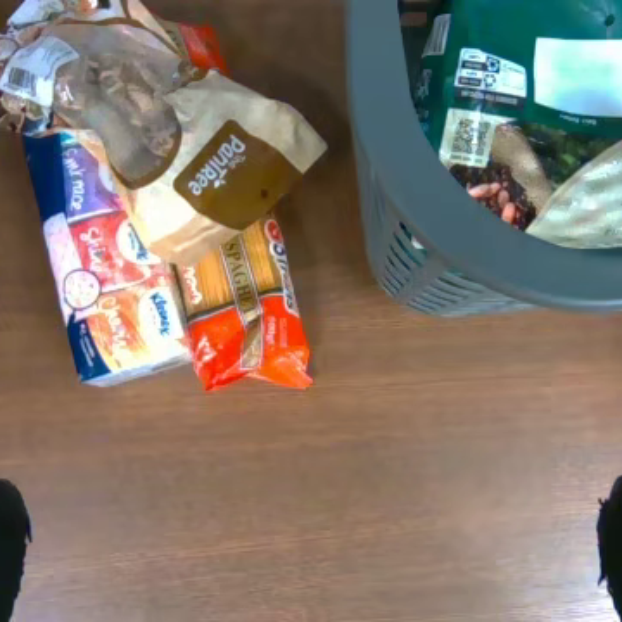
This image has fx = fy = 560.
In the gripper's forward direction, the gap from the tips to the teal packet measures 11.6 in.
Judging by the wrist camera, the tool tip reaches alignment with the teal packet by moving up.
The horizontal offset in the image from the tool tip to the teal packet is 5.8 in to the right.
